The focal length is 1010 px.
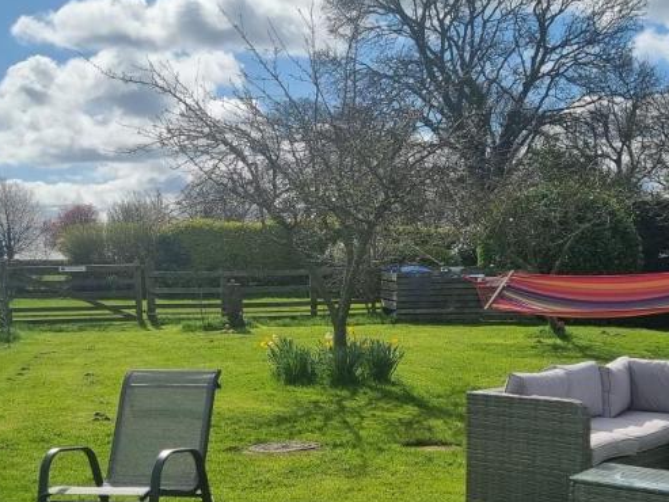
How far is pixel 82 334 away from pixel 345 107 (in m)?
7.41

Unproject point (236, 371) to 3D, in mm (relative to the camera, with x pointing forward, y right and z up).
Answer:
(11717, -1140, -1410)

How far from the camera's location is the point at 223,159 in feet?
39.0

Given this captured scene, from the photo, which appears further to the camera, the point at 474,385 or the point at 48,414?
the point at 474,385

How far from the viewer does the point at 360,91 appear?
1371 centimetres

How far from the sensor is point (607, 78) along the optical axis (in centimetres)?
2957

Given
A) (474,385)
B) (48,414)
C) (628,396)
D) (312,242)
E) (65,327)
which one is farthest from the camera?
(65,327)

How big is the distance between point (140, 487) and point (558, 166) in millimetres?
20281

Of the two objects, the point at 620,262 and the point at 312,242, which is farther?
the point at 620,262

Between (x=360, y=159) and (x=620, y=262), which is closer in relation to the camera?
(x=360, y=159)

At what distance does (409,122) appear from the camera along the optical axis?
38.6ft

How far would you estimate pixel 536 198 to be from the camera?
758 inches

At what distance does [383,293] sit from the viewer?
21220mm

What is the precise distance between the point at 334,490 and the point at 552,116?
24.4 metres

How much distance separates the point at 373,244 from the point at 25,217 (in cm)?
4829

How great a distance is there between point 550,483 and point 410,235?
8382 mm

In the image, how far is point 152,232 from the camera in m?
29.0

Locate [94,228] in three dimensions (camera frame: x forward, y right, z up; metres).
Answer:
(30.42, -7.13, 0.61)

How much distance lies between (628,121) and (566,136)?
82.7 inches

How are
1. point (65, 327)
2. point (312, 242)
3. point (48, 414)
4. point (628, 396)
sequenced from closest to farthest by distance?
point (628, 396) → point (48, 414) → point (312, 242) → point (65, 327)

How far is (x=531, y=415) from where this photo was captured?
5.54 meters

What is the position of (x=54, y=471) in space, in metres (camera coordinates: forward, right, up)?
(6.98, -1.97, -1.55)

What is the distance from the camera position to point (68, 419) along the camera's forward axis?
28.2 feet
